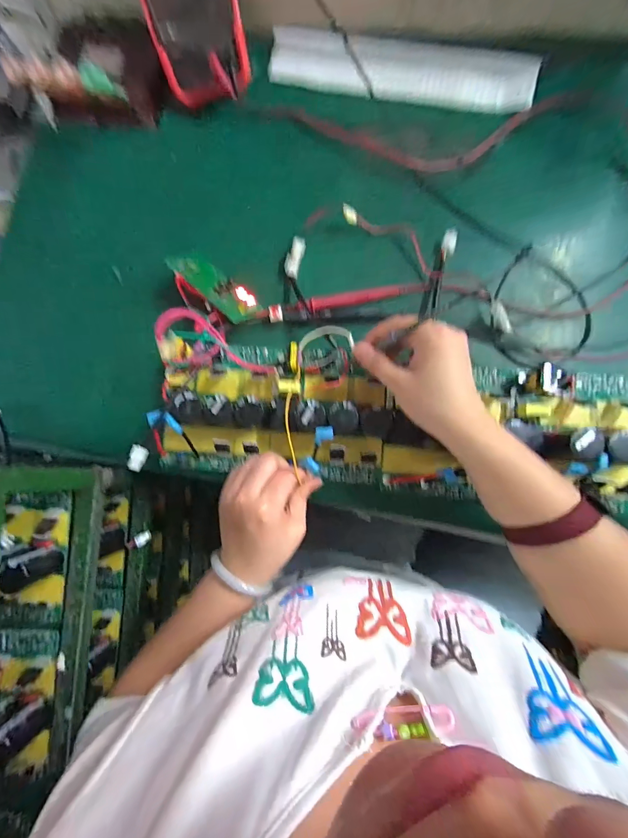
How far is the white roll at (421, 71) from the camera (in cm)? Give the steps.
Edges: (269, 55), (535, 86)
Real span ≈ 31.5 cm
Span in the image = √((535 - 269)² + (86 - 55)²) = 268 px
Focal length ≈ 360 px
Distance = focal length × real span / span in the image = 360 × 31.5 / 268 = 42.3 cm
